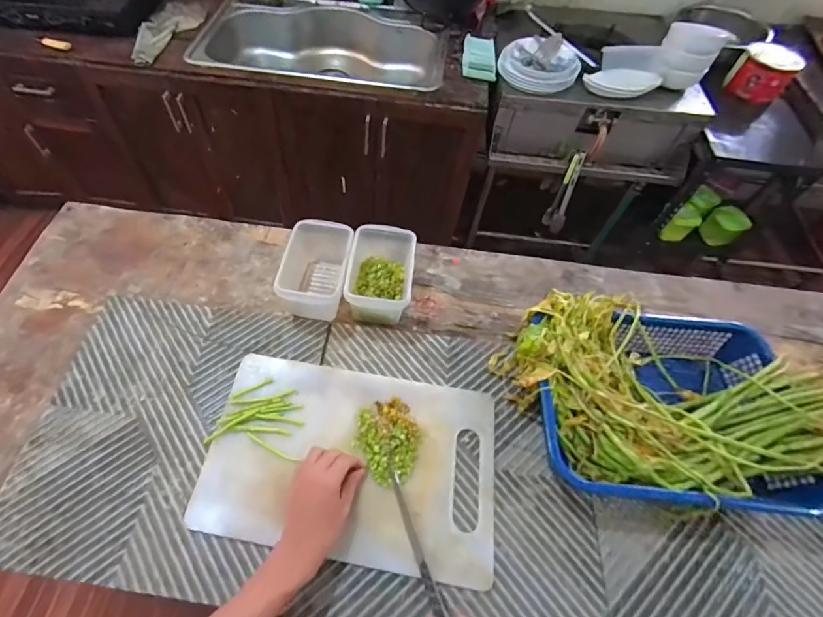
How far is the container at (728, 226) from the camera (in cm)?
140.9
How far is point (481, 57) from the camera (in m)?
1.391
